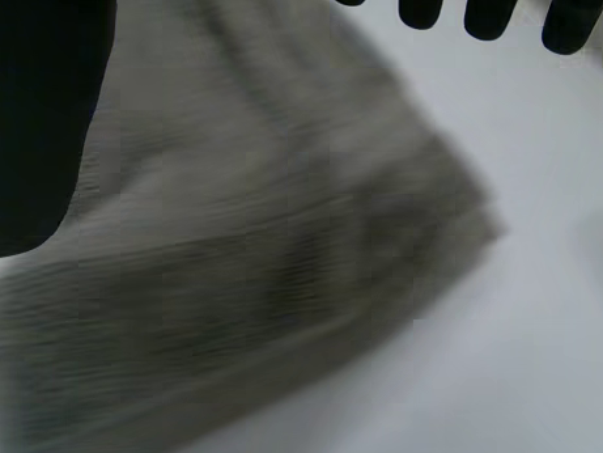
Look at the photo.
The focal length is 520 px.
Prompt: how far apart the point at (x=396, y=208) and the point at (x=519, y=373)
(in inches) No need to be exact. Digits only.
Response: 4

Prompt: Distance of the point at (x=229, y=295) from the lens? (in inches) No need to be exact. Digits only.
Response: 8

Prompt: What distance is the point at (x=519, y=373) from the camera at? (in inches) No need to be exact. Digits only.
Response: 10

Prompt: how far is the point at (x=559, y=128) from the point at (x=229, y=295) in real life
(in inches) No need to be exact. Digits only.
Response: 14

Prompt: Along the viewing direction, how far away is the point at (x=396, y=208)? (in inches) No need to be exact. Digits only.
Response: 11

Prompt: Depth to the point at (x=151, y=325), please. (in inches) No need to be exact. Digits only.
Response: 8

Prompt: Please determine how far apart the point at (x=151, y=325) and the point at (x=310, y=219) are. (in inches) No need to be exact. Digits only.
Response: 4

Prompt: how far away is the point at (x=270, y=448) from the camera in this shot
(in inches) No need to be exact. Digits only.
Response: 7

